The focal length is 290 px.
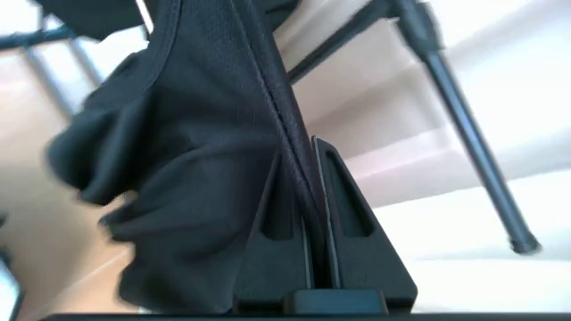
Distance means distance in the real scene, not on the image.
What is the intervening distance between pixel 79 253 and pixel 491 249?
1.292 meters

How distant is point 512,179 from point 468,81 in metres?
0.201

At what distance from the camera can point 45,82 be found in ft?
3.671

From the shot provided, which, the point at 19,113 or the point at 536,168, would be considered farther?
the point at 19,113

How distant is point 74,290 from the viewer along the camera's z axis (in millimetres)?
1021

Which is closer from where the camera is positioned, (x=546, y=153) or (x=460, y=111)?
(x=460, y=111)

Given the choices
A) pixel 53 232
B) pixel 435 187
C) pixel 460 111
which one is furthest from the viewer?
pixel 53 232

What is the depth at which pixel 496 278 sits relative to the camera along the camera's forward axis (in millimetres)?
640

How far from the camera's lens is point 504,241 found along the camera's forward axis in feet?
1.939

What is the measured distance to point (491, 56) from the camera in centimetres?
48.6

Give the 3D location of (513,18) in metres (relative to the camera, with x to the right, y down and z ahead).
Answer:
(0.360, -0.224, 0.453)

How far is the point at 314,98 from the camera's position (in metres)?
0.743

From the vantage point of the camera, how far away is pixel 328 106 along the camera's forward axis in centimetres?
72.8

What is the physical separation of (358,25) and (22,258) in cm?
125.3

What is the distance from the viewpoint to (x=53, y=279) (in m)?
0.994

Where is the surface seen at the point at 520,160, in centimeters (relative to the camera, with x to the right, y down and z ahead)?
(42.6, 0.0, 51.9)

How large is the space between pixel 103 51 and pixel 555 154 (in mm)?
1577

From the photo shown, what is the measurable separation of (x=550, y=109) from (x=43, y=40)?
63.75 inches

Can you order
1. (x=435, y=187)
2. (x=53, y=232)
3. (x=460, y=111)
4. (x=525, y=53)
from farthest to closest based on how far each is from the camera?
(x=53, y=232)
(x=435, y=187)
(x=525, y=53)
(x=460, y=111)

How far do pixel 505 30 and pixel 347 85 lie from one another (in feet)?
0.966

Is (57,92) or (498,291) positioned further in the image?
(57,92)

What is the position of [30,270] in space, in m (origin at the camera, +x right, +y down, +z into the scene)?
(-0.861, 0.374, 0.963)

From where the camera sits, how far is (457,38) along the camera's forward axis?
1.678ft
